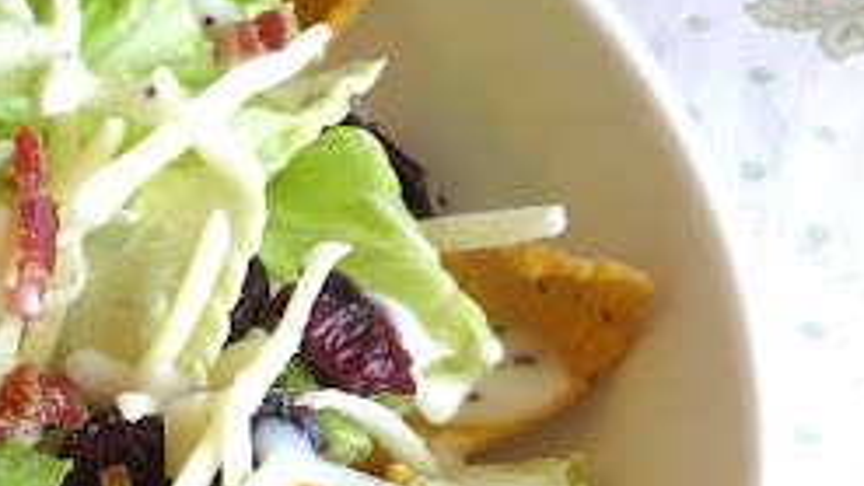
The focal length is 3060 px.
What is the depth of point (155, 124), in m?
0.302
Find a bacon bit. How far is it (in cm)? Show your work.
Position in the image: (33, 225)
Edges: (33, 127), (36, 319)
Span in the image = √((36 − 33)² + (319 − 127)²) = 192 px
Actual span ≈ 1.8 cm
Depth = focal length × actual span / span in the image = 3060 × 1.8 / 192 = 28.7 cm
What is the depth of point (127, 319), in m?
0.302
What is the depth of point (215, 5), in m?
0.327
